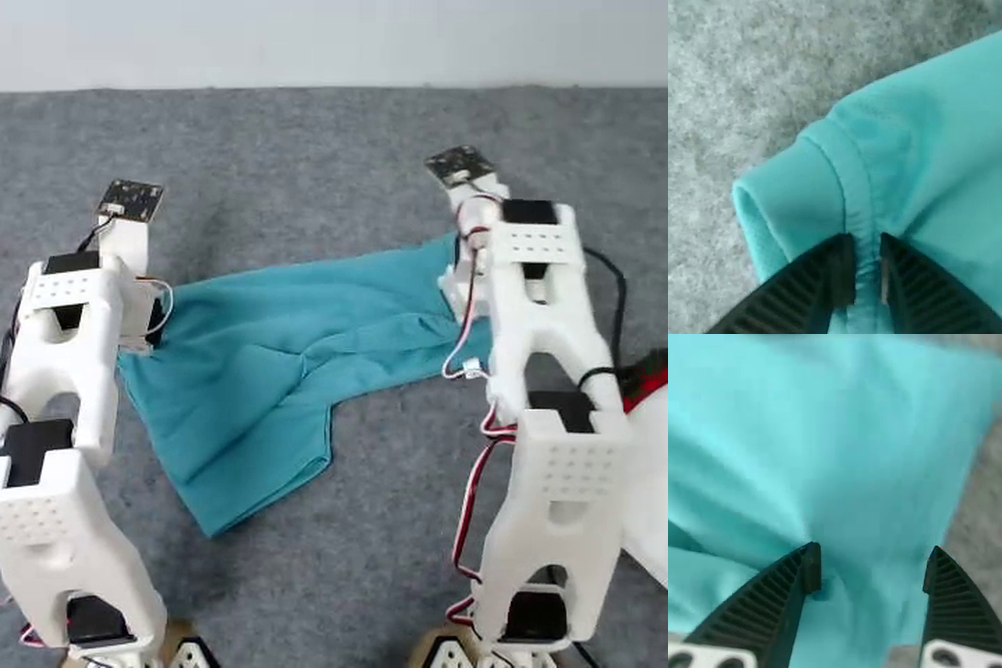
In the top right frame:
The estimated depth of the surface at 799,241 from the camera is 0.120 m.
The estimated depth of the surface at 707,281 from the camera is 0.134 m.
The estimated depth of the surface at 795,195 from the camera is 0.115 m.
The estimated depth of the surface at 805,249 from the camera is 0.121 m.
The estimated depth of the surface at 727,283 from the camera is 0.134 m.
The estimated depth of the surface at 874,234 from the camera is 0.120 m.
